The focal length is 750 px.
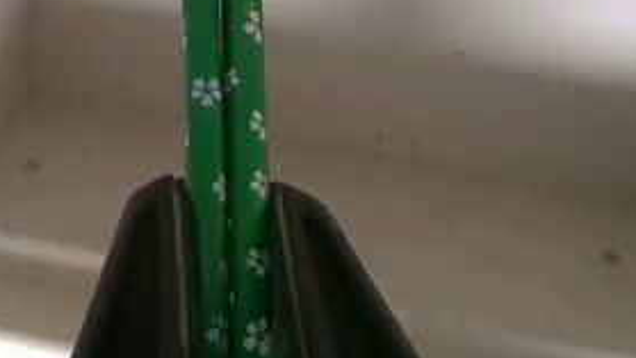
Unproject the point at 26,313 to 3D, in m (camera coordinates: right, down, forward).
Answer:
(-0.105, 0.048, 0.254)

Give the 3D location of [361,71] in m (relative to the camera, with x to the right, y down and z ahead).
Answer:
(0.020, -0.052, 0.382)

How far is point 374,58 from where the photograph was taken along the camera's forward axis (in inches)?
14.95

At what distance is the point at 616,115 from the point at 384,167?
11.1 cm

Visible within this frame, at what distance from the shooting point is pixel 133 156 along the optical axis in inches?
13.70

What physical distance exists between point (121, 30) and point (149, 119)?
1.85 inches

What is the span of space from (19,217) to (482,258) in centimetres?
19.4

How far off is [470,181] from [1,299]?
0.236 meters

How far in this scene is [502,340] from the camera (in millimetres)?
285

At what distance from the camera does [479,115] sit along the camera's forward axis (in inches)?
15.41

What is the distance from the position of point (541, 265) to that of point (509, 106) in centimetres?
9.1

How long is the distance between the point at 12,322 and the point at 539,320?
0.644 ft

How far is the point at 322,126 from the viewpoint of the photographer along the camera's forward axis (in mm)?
392

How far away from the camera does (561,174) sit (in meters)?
0.402

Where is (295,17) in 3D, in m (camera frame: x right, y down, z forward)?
(-0.012, -0.078, 0.371)

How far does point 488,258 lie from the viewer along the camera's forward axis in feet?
1.086

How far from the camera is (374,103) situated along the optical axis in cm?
38.8

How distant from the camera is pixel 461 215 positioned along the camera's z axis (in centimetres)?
36.0
